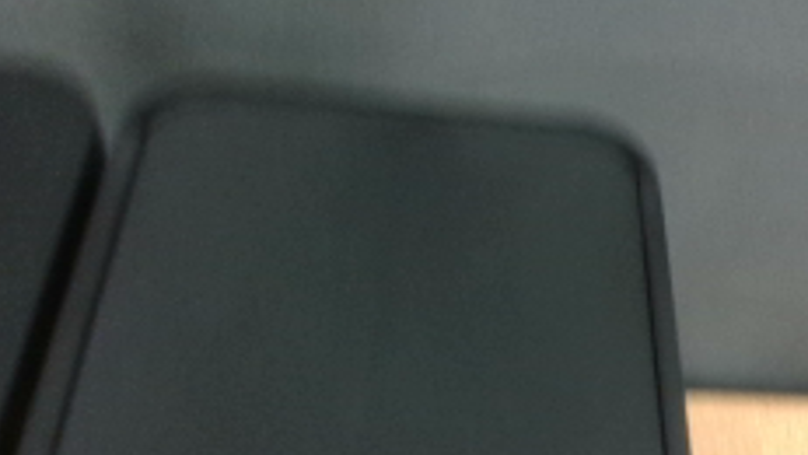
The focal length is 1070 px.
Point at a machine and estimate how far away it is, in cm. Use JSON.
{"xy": [362, 383], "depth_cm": 20.3}
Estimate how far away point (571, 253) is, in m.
0.23
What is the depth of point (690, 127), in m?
0.47
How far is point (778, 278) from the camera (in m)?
0.54
